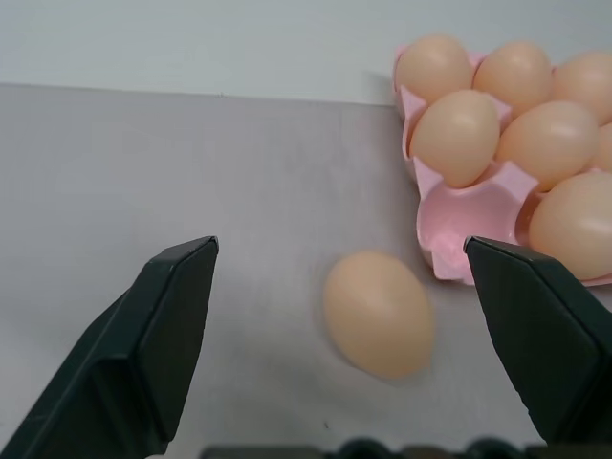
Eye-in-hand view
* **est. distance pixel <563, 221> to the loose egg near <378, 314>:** 93 millimetres
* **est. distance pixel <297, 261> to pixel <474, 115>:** 103 millimetres
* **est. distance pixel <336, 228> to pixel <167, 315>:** 122 millimetres
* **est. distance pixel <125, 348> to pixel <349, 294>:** 96 millimetres
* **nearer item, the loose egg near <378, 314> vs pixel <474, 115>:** the loose egg near <378, 314>
